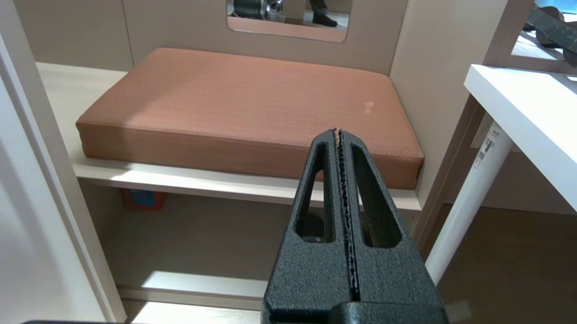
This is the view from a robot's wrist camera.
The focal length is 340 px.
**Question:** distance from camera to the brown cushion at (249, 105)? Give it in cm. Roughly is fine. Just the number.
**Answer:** 75

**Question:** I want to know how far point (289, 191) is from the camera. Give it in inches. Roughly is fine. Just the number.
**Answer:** 26

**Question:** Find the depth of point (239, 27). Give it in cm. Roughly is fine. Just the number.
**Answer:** 96

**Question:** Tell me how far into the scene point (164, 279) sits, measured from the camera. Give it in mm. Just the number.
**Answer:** 898

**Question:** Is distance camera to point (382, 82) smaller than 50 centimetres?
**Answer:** no

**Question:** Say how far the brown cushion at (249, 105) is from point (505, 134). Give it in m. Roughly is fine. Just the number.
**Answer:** 0.49

